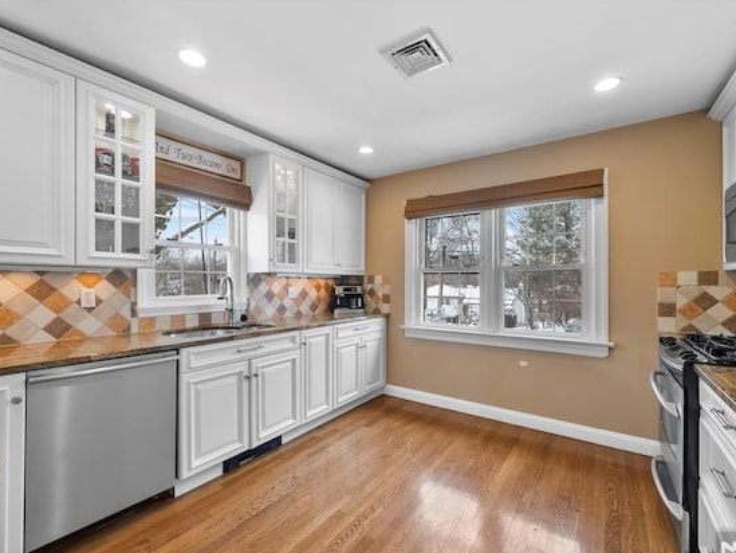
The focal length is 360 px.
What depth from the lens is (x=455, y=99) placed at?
2444 millimetres

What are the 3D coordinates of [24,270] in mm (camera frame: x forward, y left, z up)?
(2004, 1861, 31)

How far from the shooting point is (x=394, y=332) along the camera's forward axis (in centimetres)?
399

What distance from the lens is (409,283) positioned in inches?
153

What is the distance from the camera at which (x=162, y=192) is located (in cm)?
268

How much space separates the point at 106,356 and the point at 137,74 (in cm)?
161

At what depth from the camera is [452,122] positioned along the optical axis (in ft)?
9.15

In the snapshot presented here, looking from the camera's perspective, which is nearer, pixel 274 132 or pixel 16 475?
pixel 16 475

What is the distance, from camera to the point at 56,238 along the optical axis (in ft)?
6.22

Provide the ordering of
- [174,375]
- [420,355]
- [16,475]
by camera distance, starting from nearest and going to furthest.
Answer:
[16,475]
[174,375]
[420,355]

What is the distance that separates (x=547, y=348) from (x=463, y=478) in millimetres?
1332

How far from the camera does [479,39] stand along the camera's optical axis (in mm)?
1846

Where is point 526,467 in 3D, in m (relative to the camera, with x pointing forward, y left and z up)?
(2.46, -1.08, -1.31)

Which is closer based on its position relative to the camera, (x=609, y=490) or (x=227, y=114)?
(x=609, y=490)

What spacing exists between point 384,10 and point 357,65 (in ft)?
1.43

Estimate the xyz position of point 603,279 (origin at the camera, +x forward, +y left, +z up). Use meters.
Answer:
(2.82, -1.85, -0.03)

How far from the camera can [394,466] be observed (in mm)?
2488

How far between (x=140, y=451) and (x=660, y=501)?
2914 millimetres

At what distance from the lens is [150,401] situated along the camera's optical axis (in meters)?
1.97

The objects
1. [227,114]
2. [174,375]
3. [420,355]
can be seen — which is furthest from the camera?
[420,355]

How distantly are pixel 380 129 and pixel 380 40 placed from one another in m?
1.05

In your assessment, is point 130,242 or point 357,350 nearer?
point 130,242

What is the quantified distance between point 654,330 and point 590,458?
3.40ft
